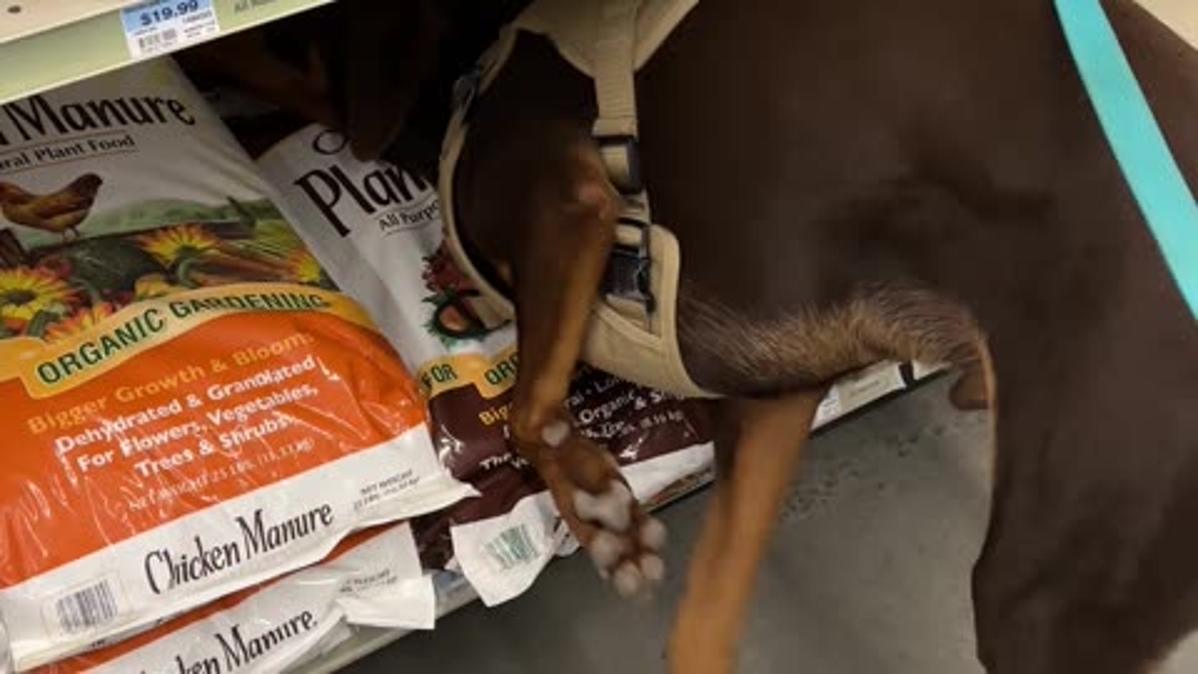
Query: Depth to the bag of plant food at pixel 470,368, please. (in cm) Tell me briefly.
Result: Around 225 centimeters.
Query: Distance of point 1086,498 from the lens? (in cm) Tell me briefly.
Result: About 184 centimeters.
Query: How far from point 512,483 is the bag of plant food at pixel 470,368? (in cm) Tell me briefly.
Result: About 11 centimeters, straight-line.
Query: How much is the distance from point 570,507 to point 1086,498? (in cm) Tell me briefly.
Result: Looks like 51 centimeters.
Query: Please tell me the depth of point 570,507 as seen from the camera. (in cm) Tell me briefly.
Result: Approximately 220 centimeters.
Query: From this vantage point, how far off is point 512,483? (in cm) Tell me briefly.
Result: 222 centimeters, roughly.
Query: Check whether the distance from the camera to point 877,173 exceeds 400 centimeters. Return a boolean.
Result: false
